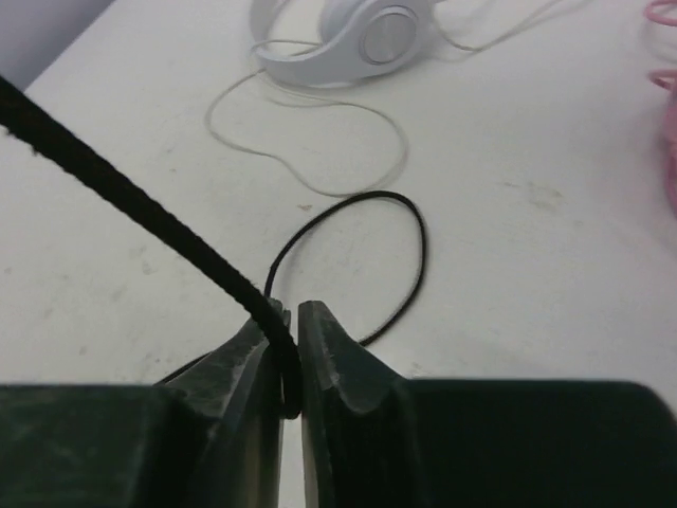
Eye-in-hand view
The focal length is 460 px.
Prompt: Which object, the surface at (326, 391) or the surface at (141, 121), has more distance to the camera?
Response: The surface at (141, 121)

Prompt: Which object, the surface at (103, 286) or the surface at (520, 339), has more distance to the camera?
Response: The surface at (103, 286)

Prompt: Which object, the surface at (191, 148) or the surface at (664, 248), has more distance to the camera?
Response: The surface at (191, 148)

